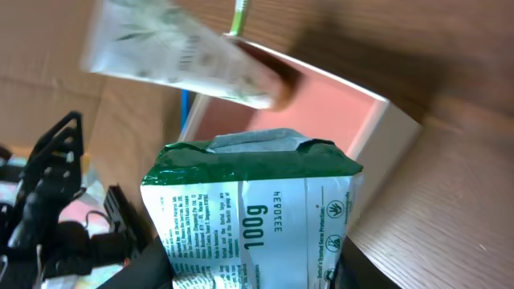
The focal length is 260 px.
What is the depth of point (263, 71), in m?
0.275
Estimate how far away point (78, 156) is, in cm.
35.0
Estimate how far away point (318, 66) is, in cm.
30.3
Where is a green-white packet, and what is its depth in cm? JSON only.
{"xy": [249, 192], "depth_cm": 6.4}
